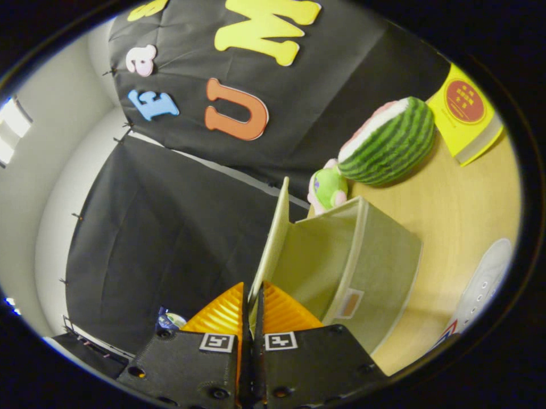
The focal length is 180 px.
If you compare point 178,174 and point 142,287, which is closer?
point 142,287

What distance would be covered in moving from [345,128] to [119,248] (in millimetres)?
1259

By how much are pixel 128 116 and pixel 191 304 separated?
1376 mm

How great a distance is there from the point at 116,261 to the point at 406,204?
4.135ft

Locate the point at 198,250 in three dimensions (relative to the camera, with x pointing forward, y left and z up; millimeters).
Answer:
(874, 383, -280)

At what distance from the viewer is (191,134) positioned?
31.95 inches

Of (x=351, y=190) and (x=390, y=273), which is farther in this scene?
(x=351, y=190)

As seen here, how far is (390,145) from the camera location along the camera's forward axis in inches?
10.77

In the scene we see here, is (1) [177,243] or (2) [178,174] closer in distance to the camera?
(1) [177,243]

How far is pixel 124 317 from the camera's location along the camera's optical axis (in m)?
0.573

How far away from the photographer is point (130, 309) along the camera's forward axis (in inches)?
24.25

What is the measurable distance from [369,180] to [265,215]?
719 mm

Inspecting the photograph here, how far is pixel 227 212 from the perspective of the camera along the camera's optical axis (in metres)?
0.979

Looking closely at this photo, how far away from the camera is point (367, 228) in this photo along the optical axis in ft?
0.615

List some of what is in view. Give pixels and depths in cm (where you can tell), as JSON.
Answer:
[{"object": "white shoe", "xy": [485, 281]}, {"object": "storage box", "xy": [365, 267], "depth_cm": 17.2}, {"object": "watermelon plush", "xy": [391, 142], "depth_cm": 26.8}, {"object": "wooden table", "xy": [456, 210]}, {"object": "yellow book", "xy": [468, 116]}]

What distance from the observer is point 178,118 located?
0.723m

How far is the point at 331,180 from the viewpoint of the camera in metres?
0.475

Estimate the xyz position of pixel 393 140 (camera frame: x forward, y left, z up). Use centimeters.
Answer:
(26.5, -22.9, 13.5)
